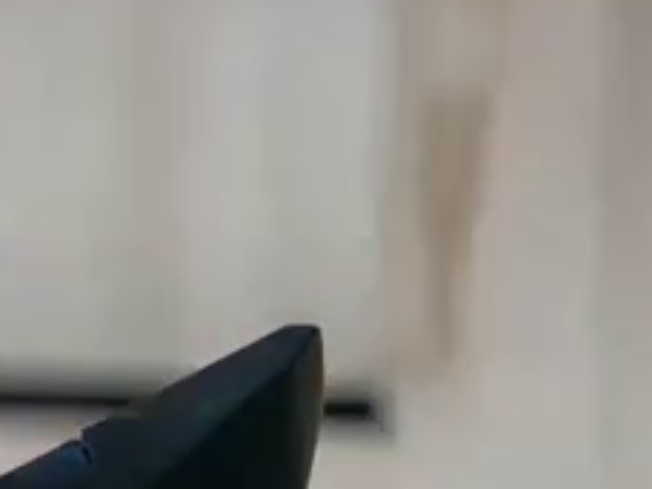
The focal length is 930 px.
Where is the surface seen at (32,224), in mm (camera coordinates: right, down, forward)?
(-74, -6, 260)

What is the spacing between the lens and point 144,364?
0.257 meters

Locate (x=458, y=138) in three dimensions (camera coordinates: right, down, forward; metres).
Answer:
(0.059, -0.047, 0.405)

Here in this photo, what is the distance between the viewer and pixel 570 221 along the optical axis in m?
0.402

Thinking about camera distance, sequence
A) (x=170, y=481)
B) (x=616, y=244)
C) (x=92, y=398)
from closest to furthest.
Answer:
1. (x=170, y=481)
2. (x=92, y=398)
3. (x=616, y=244)

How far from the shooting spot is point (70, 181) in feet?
0.855

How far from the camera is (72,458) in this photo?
7.7cm

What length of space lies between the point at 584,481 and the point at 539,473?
2.1cm

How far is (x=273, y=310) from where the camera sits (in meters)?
0.257

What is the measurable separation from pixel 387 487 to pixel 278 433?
1.036 feet

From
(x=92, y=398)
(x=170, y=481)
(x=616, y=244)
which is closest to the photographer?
(x=170, y=481)

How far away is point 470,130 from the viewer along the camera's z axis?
1.330 ft

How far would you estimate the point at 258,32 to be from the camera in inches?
10.33

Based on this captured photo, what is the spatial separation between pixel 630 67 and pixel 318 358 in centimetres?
33.9

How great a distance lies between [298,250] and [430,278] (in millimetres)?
154

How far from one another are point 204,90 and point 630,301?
0.227m

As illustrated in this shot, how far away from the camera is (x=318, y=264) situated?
258mm

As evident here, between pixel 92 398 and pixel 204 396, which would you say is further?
pixel 92 398

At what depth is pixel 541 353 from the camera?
399 millimetres

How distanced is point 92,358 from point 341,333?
0.208ft

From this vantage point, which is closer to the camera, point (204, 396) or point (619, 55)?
point (204, 396)

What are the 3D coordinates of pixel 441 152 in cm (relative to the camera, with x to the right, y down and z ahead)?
(5.1, -4.0, 40.5)
